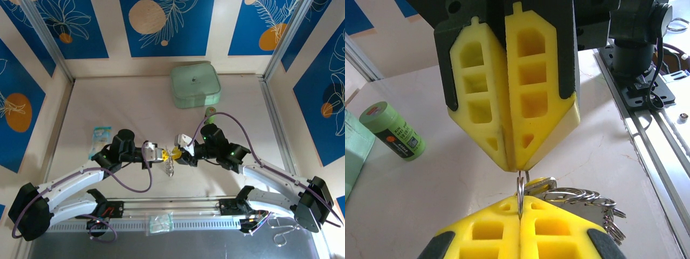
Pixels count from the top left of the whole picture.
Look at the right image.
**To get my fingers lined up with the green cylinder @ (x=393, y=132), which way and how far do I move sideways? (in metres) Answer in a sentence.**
Compared with the fingertips, the green cylinder @ (x=393, y=132) sits off to the side by 0.207 metres left.

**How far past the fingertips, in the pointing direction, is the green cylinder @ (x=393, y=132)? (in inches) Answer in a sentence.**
Moving straight along its axis, the tool tip reaches the level of the green cylinder @ (x=393, y=132) after 9.4 inches.

